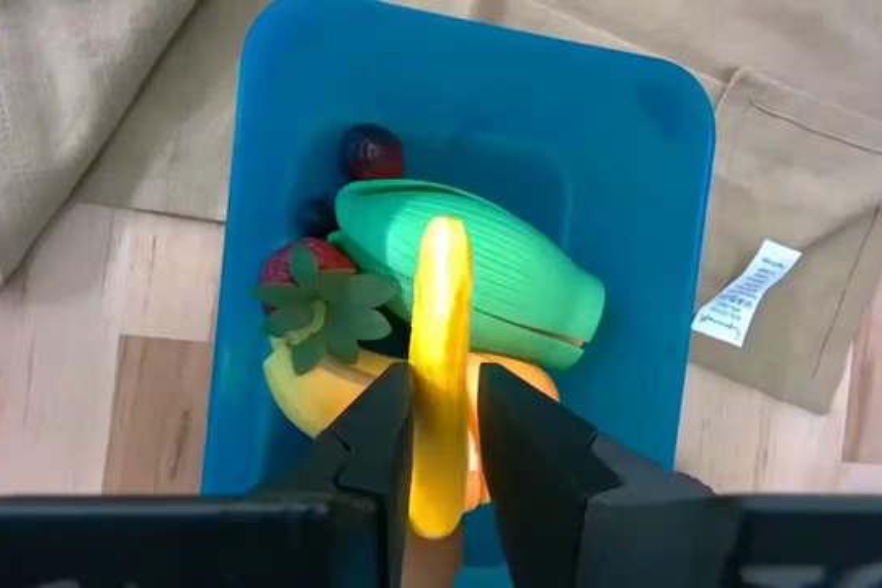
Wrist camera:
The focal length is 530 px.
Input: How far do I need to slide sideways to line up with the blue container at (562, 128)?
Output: About 4.0 centimeters right.
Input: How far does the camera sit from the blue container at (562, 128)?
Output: About 16.8 centimeters.
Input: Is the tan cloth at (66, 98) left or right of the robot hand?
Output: Left, I think.
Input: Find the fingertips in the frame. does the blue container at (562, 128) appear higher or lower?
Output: In the frame, the blue container at (562, 128) appears higher than the fingertips.
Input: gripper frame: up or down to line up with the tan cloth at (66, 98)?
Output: You'd move up.
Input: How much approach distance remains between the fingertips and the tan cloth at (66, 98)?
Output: Still 8.2 centimeters.
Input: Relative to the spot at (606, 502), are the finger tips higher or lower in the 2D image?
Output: In the 2D image, the finger tips appear higher than the spot at (606, 502).
